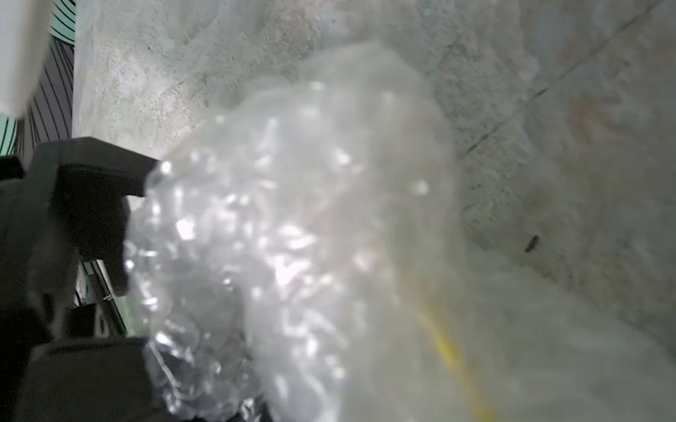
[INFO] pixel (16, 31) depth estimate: 4.6 centimetres
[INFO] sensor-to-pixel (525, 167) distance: 9.5 centimetres
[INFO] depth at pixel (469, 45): 9.9 centimetres
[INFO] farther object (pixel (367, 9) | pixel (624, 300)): pixel (367, 9)
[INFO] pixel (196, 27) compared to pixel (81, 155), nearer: pixel (81, 155)
